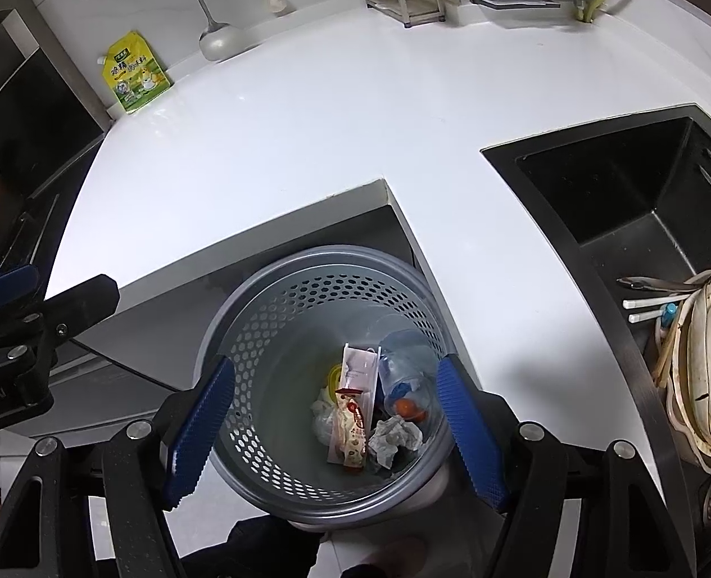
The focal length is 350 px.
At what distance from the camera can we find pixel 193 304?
0.40 meters

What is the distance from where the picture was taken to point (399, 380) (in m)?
0.52

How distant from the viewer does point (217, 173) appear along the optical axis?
1.181ft

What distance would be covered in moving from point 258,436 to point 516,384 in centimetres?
29.6

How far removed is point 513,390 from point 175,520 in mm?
1223

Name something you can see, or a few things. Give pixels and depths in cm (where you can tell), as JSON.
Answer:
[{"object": "clear bottle", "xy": [407, 369]}, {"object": "red-and-white wrapper", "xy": [354, 425], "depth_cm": 44.6}, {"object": "bin", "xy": [244, 341], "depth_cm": 38.1}]

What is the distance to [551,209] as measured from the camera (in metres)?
0.24

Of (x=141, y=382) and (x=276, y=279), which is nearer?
(x=276, y=279)

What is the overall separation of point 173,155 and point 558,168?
1.593 feet

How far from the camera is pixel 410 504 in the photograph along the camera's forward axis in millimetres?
425

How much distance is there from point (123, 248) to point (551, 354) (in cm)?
43.5

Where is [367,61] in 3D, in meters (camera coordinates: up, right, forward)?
(0.330, 0.022, 0.423)

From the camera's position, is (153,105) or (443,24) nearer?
(443,24)

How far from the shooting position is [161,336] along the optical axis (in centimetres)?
44.0

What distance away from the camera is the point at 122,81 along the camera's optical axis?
0.54m

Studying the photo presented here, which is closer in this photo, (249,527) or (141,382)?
(249,527)

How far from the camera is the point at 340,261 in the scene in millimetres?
354

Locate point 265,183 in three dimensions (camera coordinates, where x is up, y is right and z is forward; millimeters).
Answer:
(106, -90, 328)
